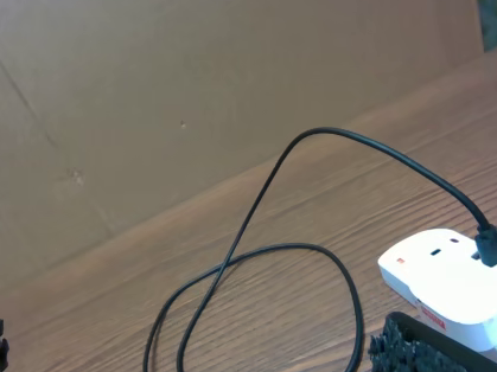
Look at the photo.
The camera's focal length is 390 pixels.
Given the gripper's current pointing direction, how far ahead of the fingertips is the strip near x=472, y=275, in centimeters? 10.9
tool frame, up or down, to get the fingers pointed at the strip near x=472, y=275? down
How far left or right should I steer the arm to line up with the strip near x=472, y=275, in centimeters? right by 16.0
